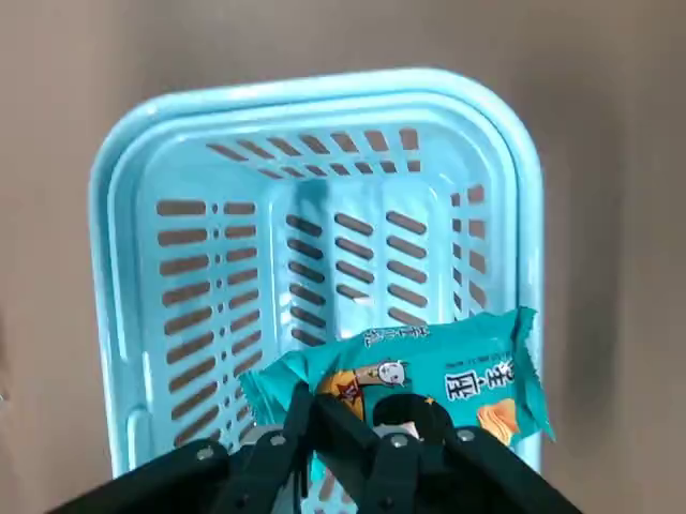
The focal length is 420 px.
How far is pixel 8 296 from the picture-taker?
18.50 inches

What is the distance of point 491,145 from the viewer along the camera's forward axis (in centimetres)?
18.4

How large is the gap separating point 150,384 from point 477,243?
0.219 metres

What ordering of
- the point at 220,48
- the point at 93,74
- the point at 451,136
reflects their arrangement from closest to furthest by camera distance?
the point at 451,136
the point at 220,48
the point at 93,74

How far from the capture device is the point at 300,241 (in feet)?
1.276

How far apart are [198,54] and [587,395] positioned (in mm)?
473

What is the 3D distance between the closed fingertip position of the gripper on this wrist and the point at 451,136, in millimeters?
142

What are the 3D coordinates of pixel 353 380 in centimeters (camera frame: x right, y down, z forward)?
(0.3, 4.2, 14.4)

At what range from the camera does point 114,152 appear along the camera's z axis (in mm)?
225

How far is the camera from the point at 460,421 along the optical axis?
0.144m

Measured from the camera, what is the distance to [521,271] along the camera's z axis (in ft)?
0.611

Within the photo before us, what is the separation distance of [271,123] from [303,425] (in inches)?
6.19

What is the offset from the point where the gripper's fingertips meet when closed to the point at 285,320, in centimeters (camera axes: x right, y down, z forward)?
(-4.8, 0.5, 24.4)

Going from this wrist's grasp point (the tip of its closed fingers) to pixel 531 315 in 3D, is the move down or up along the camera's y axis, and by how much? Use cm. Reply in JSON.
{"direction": "up", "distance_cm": 3.2}

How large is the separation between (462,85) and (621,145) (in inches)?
8.88

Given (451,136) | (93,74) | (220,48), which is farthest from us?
(93,74)

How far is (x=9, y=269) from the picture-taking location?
1.529 ft

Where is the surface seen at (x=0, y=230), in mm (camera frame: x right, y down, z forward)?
(-386, -32, 463)

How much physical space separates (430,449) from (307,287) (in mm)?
296

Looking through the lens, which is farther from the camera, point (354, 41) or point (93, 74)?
point (93, 74)

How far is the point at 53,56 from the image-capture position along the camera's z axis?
0.427 m

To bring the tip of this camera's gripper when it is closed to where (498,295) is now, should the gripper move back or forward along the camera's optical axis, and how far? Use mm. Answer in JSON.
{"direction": "forward", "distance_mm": 40}

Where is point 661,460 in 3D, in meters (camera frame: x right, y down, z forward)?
(0.268, 0.171, 0.349)

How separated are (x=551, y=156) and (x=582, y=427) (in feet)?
0.773

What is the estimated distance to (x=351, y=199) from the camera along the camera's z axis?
373 millimetres

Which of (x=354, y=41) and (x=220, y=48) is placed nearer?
(x=354, y=41)

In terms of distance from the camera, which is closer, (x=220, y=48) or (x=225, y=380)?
(x=225, y=380)
